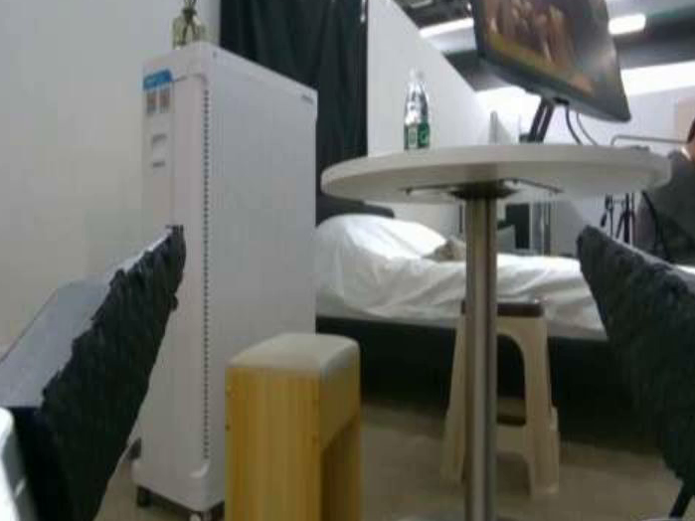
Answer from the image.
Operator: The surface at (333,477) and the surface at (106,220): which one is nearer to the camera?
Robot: surface at (333,477)
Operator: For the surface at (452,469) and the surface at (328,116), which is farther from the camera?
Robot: surface at (328,116)
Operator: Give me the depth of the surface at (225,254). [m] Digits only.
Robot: 1.38
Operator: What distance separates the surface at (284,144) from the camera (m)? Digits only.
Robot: 1.60
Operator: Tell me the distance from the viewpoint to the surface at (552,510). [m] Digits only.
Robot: 1.58
